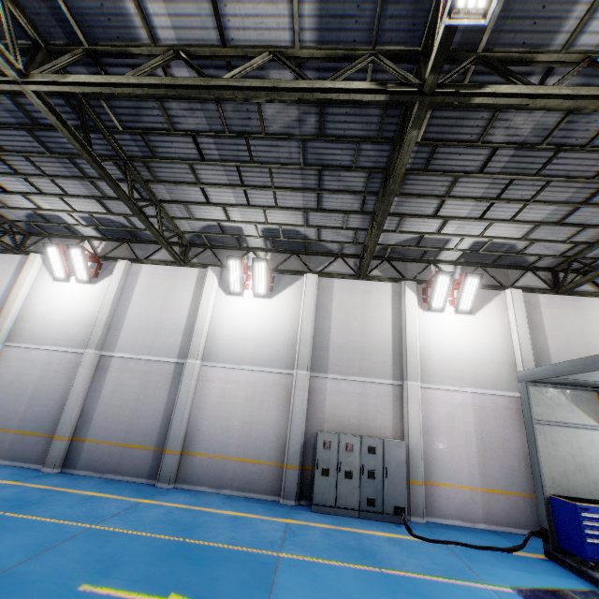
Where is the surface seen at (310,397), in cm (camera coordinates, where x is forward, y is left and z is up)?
(1066, -38, -348)

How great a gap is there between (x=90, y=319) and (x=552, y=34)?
15542 mm

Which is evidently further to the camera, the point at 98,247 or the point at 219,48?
the point at 98,247

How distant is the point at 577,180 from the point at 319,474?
10.9 m

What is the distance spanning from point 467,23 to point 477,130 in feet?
11.7

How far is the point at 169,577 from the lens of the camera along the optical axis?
4.82 meters

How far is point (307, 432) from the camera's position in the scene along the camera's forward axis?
33.6 ft

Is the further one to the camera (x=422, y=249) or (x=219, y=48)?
(x=422, y=249)

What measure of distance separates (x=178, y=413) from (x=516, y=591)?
9.70 m

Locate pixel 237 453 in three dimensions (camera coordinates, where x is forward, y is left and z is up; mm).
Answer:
(10117, 2102, -5201)

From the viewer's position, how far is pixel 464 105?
636 cm

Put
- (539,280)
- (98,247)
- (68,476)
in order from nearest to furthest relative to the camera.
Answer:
(68,476) < (539,280) < (98,247)

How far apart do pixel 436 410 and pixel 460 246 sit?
19.9 feet

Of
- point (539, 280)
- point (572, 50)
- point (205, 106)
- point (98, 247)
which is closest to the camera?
point (572, 50)

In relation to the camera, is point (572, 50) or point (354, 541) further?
point (354, 541)

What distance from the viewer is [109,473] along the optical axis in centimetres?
1007

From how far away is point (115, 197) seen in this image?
421 inches

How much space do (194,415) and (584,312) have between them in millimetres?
14989

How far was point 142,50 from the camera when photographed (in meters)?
5.91

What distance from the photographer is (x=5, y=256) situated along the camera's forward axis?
43.9ft

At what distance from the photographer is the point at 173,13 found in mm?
5441

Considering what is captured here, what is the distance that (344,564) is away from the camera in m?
5.89

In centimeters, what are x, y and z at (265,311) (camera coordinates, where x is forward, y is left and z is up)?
(1191, 136, -47)
